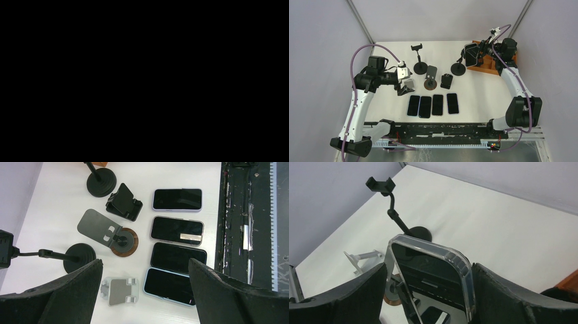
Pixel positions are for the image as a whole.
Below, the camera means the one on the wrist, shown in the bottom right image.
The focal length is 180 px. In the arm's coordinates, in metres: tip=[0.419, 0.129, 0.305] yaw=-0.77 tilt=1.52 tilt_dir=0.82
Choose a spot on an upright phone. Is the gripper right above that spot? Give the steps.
Upright phone: pixel (434, 270)
Spot straight below the gripper: (429, 266)
Gap right in the picture ≈ 0.010 m
Gap up in the picture ≈ -0.013 m
Picture right, in the arm's axes = (cos(yaw), sin(yaw)) = (cos(-0.77), sin(-0.77)) = (0.718, -0.696)
Picture up, in the arm's axes = (-sin(yaw), cos(yaw)) = (0.696, 0.718)
Move = gap right × picture right + gap up × picture up = 0.010 × (0.718, -0.696) + (-0.013) × (0.696, 0.718) = (-0.002, -0.016) m
New position = tip + move = (0.419, 0.129) + (-0.002, -0.016) = (0.417, 0.113) m
Length of the move = √((-0.002)² + (-0.016)²) = 0.016 m
Lined up (within 0.02 m)? 0.016 < 0.02, so yes
